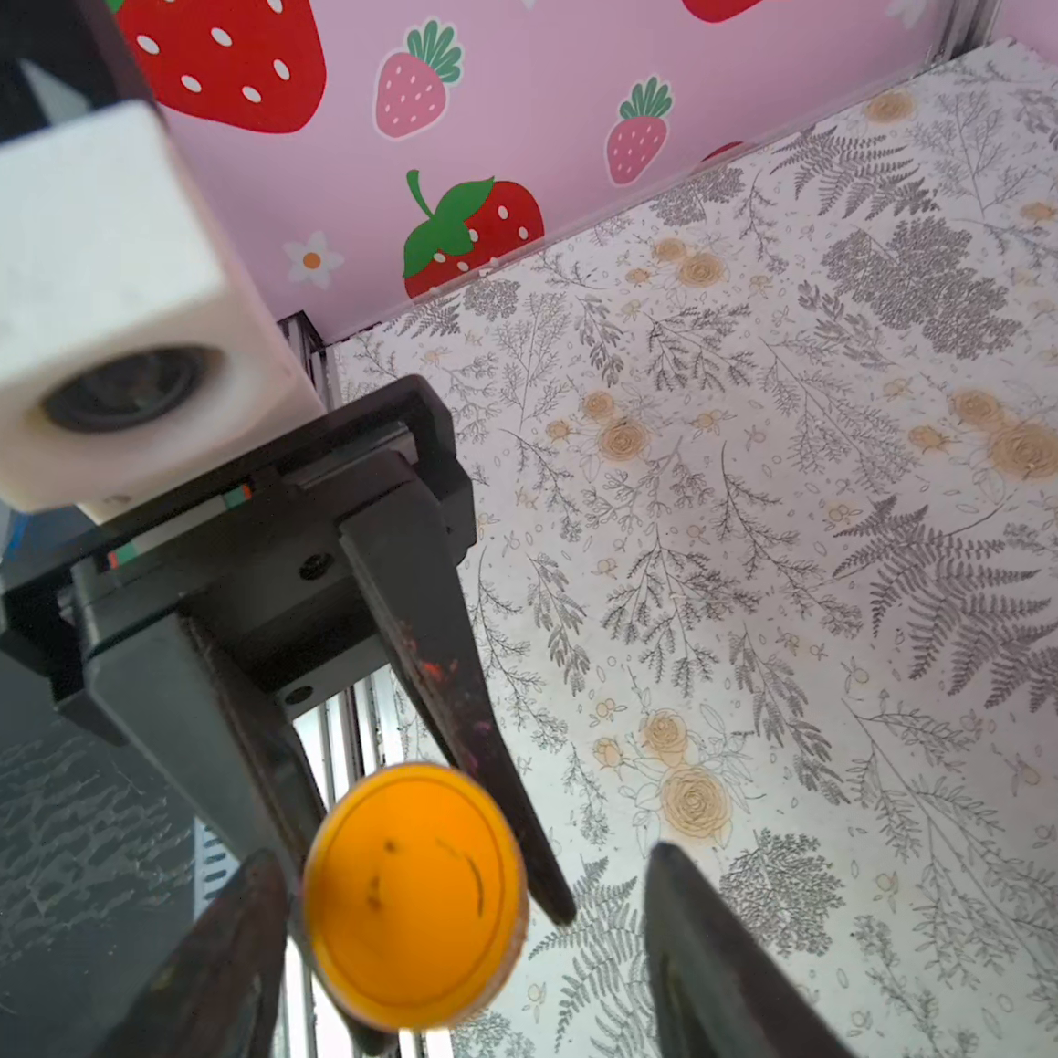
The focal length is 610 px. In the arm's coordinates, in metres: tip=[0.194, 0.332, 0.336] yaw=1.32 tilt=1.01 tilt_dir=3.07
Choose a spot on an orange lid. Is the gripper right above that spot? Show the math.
Orange lid: pixel (413, 887)
Going straight down, the gripper lands at: (464, 887)
Gap right in the picture: about -0.003 m
Gap up in the picture: about 0.000 m
Picture right, in the arm's axes = (cos(yaw), sin(yaw)) = (cos(1.32), sin(1.32)) = (0.248, 0.969)
Picture up, in the arm's axes = (-sin(yaw), cos(yaw)) = (-0.969, 0.248)
Move = gap right * picture right + gap up * picture up = -0.003 * (0.248, 0.969) + 0.000 * (-0.969, 0.248) = (-0.001, -0.003) m
Target = tip + move = (0.194, 0.332) + (-0.001, -0.003) = (0.193, 0.329) m
Distance to move = sqrt((-0.001)^2 + (-0.003)^2) = 0.003 m
Lined up (within 0.02 m)? 0.003 < 0.02, so yes
